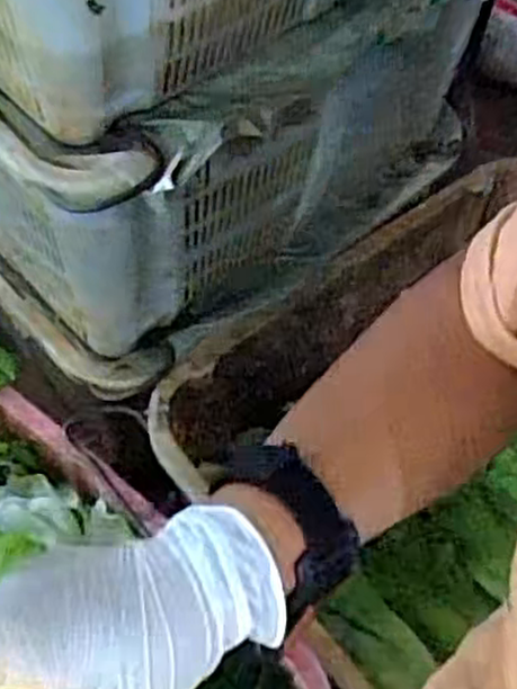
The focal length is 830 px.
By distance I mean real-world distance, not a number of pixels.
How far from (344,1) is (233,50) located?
189 mm

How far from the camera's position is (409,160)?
1.128 m

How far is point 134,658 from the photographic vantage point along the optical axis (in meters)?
0.299

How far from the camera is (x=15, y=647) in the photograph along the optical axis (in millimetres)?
289

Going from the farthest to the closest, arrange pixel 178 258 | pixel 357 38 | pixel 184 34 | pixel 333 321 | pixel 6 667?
pixel 333 321
pixel 178 258
pixel 357 38
pixel 184 34
pixel 6 667

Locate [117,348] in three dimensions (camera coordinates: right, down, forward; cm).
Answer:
(-16.0, 0.2, 93.2)

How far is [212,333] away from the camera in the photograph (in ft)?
3.185

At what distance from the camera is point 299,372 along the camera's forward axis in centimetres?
107.2

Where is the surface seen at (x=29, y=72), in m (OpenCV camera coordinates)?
(-0.178, -0.212, 0.622)

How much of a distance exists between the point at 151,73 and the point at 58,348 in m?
0.366

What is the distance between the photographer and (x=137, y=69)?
2.160 feet

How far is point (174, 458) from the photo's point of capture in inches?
36.20

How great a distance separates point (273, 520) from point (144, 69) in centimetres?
44.9

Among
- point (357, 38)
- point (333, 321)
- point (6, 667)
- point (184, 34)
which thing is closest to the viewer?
point (6, 667)

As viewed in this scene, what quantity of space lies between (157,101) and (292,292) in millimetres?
357

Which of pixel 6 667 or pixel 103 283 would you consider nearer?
pixel 6 667

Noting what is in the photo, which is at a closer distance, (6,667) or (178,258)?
(6,667)

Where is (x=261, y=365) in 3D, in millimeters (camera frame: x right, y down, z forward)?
(2, 23, 1037)

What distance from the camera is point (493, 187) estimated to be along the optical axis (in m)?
1.125

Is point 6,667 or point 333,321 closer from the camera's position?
point 6,667

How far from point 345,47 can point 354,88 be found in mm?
73

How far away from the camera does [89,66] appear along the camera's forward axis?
0.629 meters

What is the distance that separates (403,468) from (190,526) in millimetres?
111
